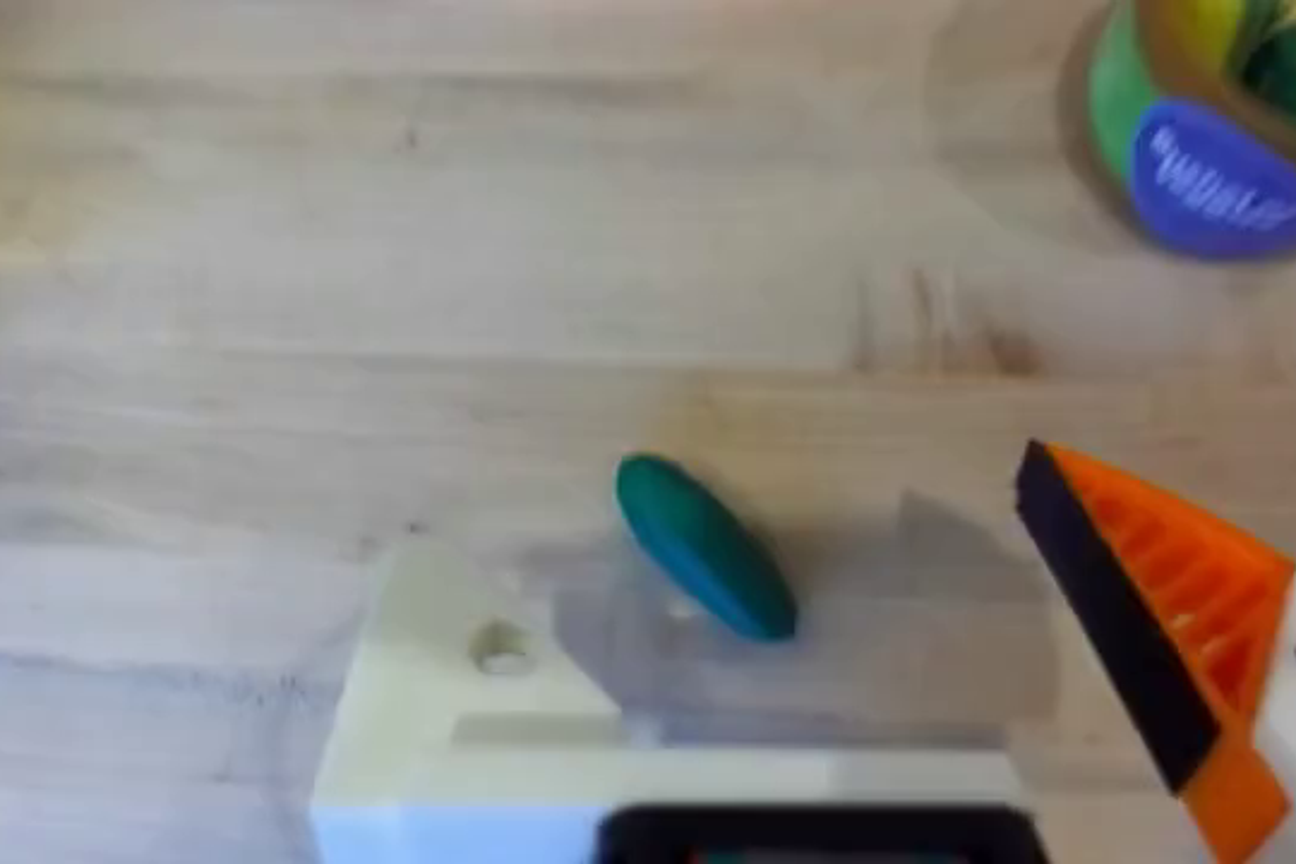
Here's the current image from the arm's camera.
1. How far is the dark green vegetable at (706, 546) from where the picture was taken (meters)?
Depth: 0.320 meters.
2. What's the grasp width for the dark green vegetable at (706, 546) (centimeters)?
Somewhere near 3.6 centimeters.
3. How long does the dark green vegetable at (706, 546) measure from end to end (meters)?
About 0.092 meters, I think.
